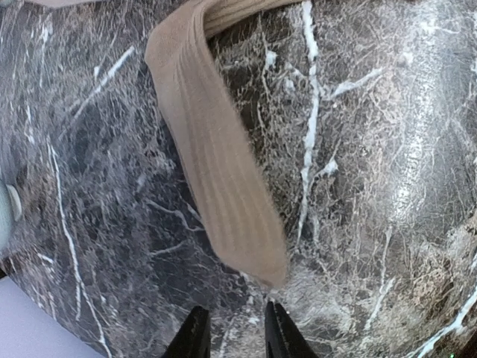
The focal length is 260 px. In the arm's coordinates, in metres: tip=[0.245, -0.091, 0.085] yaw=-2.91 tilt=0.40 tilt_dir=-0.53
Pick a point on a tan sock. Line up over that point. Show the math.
Tan sock: at (242, 223)
Going straight down, the gripper lands at: (268, 252)
Gap right in the picture ≈ -0.015 m
Gap up in the picture ≈ 0.019 m
Picture right, in the arm's axes = (cos(yaw), sin(yaw)) = (cos(-2.91), sin(-2.91)) = (-0.973, -0.230)
Picture up, in the arm's axes = (-sin(yaw), cos(yaw)) = (0.230, -0.973)
Move = gap right × picture right + gap up × picture up = -0.015 × (-0.973, -0.230) + 0.019 × (0.230, -0.973) = (0.019, -0.015) m
Goal = tip + move = (0.245, -0.091) + (0.019, -0.015) = (0.264, -0.106) m
Length of the move = √(0.019² + (-0.015)²) = 0.024 m
Already lined up (within 0.02 m)? 0.024 ≥ 0.02, so no
